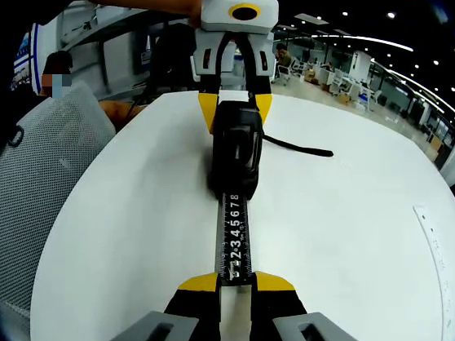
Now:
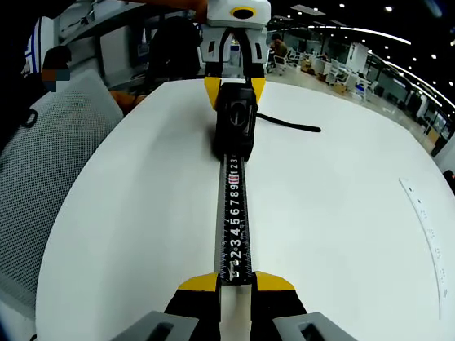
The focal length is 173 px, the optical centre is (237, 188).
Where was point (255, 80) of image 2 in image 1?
[260, 97]
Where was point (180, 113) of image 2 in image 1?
[176, 131]
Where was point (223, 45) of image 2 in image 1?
[221, 54]
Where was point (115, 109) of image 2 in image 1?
[107, 125]
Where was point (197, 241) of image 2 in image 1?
hidden
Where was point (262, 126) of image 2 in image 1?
[268, 148]
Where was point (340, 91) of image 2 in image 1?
[344, 102]
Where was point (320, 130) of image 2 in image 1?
[332, 154]
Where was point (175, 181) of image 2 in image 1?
[166, 221]
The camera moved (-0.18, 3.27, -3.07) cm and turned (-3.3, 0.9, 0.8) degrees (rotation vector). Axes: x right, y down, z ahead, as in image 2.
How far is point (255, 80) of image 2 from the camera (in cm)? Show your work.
Same point in image 1: (260, 97)
Lens distortion: too large to triangulate
Depth by eye ≈ 20.5 cm
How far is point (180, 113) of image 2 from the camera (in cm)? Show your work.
Same point in image 1: (176, 131)
Lens distortion: too large to triangulate
Depth by eye ≈ 31.0 cm
